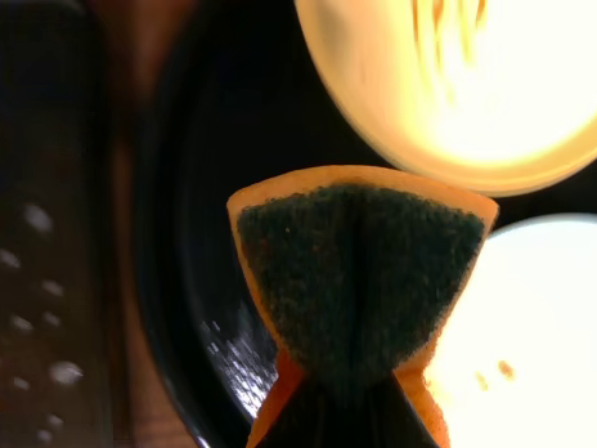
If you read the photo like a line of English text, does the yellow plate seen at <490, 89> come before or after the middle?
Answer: after
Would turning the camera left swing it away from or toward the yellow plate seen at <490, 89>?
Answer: away from
